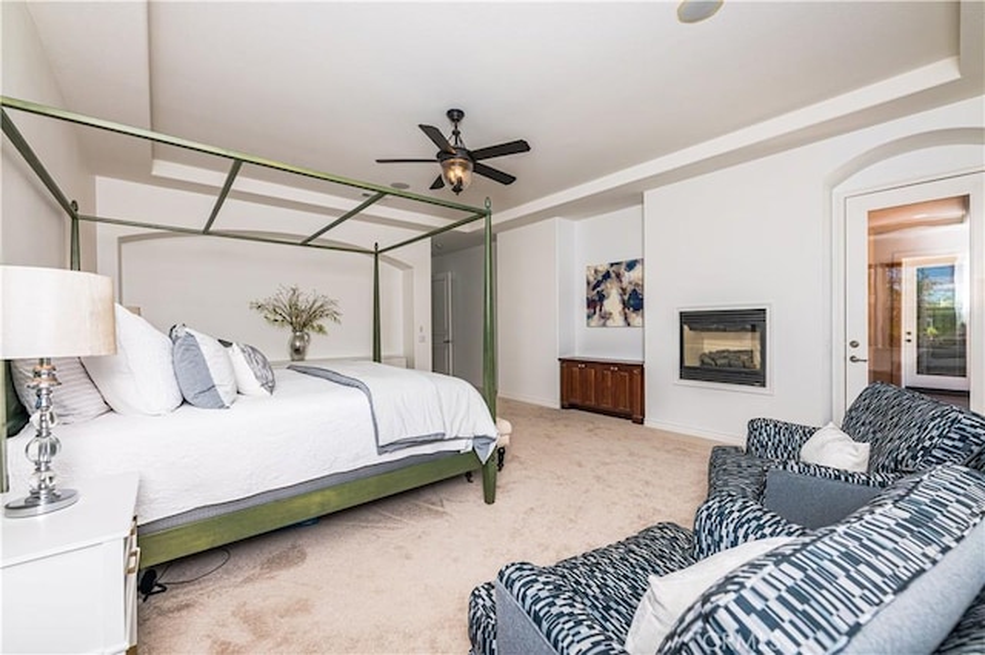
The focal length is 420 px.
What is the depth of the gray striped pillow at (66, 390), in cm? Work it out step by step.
Endpoints: (11, 363), (109, 410)
Physical size ≈ 43.1 cm
Size in pixels = √((109 - 11)² + (410 - 363)²) = 109 px
Depth = focal length × physical size / size in pixels = 420 × 43.1 / 109 = 166.1 cm
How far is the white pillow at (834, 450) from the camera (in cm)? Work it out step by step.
Endpoints: (801, 446), (869, 459)
Physical size ≈ 30.0 cm
Size in pixels = √((869 - 801)² + (459 - 446)²) = 69 px
Depth = focal length × physical size / size in pixels = 420 × 30.0 / 69 = 182.6 cm
